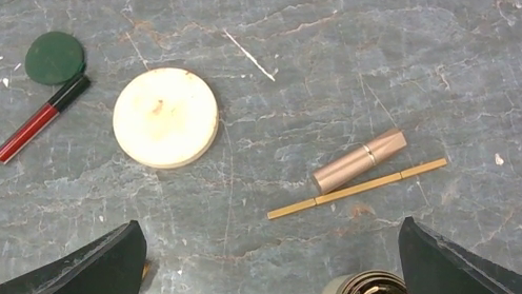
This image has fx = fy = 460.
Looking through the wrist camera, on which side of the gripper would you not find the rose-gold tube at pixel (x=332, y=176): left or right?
left
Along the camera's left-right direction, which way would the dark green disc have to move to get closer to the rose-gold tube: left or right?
right
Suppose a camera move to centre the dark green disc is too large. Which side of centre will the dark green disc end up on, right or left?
right
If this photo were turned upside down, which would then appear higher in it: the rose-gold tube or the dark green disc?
the rose-gold tube
